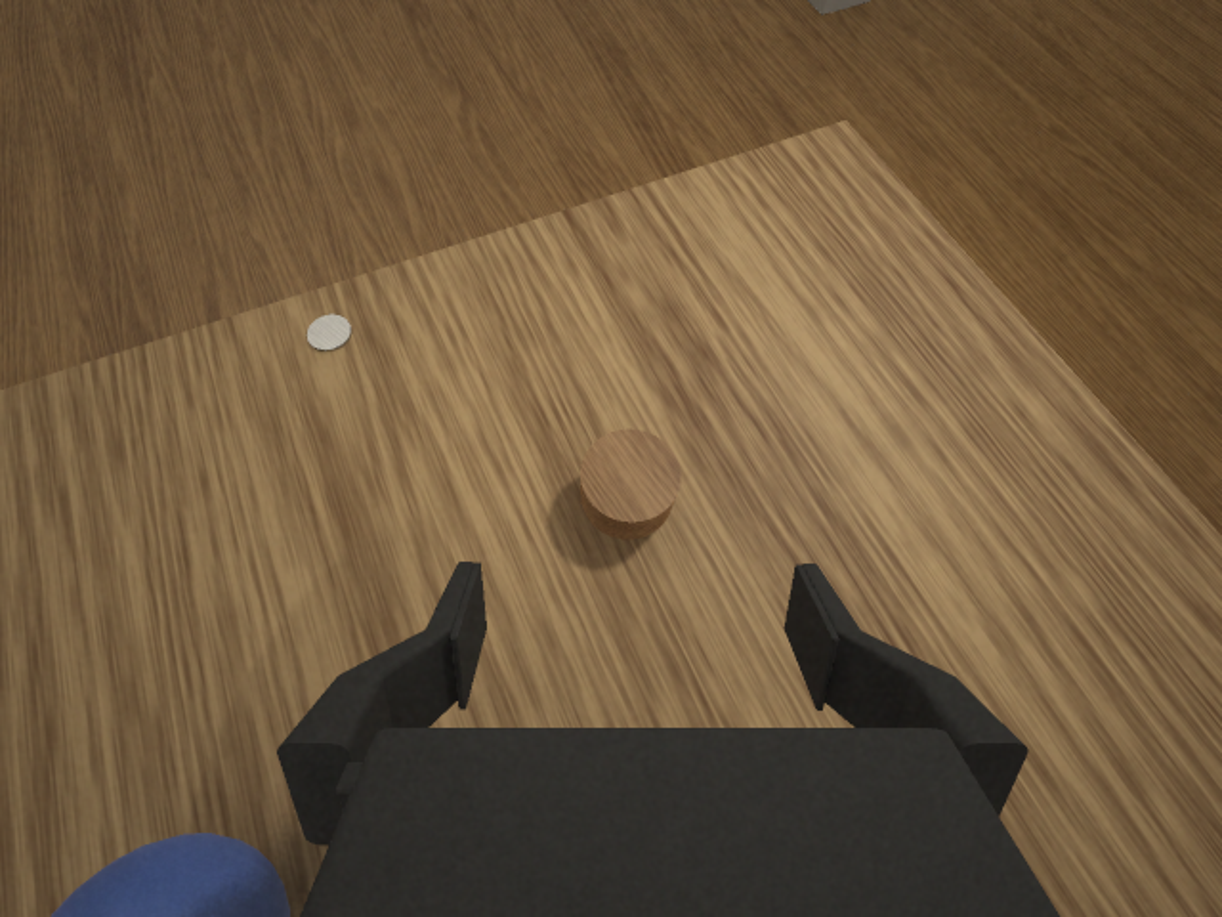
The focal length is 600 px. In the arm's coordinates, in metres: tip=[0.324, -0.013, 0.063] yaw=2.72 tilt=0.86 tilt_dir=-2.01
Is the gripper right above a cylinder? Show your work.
Cylinder: at (629, 484)
Spot straight below the gripper: (620, 640)
Offset right in the picture ≈ 0.004 m
Offset up in the picture ≈ 0.060 m
Picture right, in the arm's axes = (cos(yaw), sin(yaw)) = (cos(2.72), sin(2.72)) = (-0.912, 0.409)
Picture up, in the arm's axes = (-sin(yaw), cos(yaw)) = (-0.409, -0.912)
Move = offset right × picture right + offset up × picture up = 0.004 × (-0.912, 0.409) + 0.060 × (-0.409, -0.912) = (-0.028, -0.053) m
New position = tip + move = (0.324, -0.013) + (-0.028, -0.053) = (0.296, -0.066) m
Length of the move = √((-0.028)² + (-0.053)²) = 0.060 m
Lined up (within 0.02 m)? 0.060 ≥ 0.02, so no
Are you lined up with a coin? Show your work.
Coin: at (329, 333)
Spot straight below the gripper: (620, 640)
Offset right in the picture ≈ -0.145 m
Offset up in the picture ≈ 0.148 m
Picture right, in the arm's axes = (cos(yaw), sin(yaw)) = (cos(2.72), sin(2.72)) = (-0.912, 0.409)
Picture up, in the arm's axes = (-sin(yaw), cos(yaw)) = (-0.409, -0.912)
Move = offset right × picture right + offset up × picture up = -0.145 × (-0.912, 0.409) + 0.148 × (-0.409, -0.912) = (0.072, -0.194) m
New position = tip + move = (0.324, -0.013) + (0.072, -0.194) = (0.396, -0.207) m
Length of the move = √(0.072² + (-0.194)²) = 0.207 m
Lined up (within 0.02 m)? 0.207 ≥ 0.02, so no
